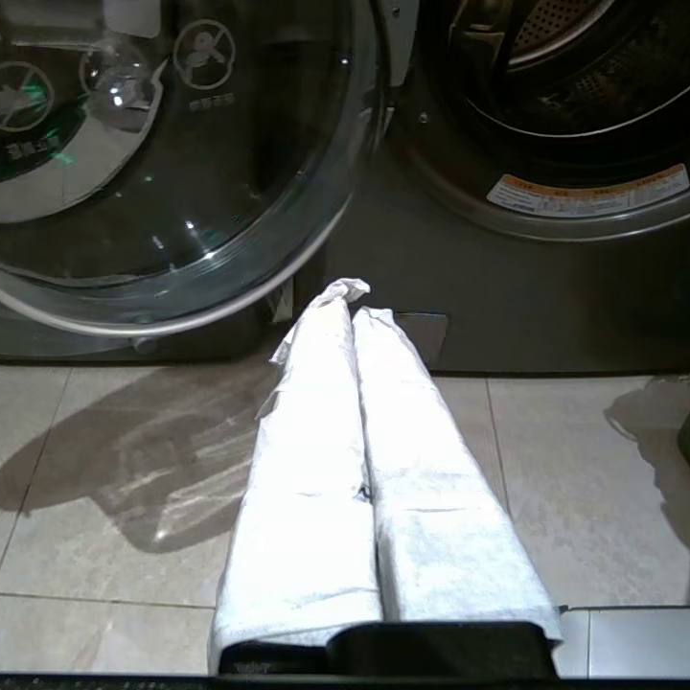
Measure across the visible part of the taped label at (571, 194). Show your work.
Physical size: about 24.1 cm
Endpoints: (488, 199), (688, 187)
Size in pixels = sqrt((688 - 488)^2 + (199 - 187)^2) = 200 px
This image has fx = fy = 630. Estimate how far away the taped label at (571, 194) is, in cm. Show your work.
Depth = focal length * physical size / size in pixels = 630 * 24.1 / 200 = 75.9 cm
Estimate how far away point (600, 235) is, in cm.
78.4
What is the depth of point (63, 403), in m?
0.961
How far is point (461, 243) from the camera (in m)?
0.795
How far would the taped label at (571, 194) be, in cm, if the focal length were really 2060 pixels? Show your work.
Depth = focal length * physical size / size in pixels = 2060 * 24.1 / 200 = 248.2 cm
